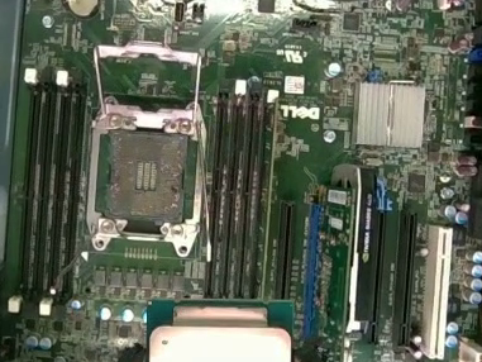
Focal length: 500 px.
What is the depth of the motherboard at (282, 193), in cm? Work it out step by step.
True size ≈ 30.2 cm
Edges: (13, 177), (466, 204)
Size in the image = √((466 − 13)² + (204 − 177)²) = 454 px
Depth = focal length × true size / size in the image = 500 × 30.2 / 454 = 33.3 cm
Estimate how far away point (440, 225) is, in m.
0.33
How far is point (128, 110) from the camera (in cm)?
32.7
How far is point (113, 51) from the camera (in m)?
0.29
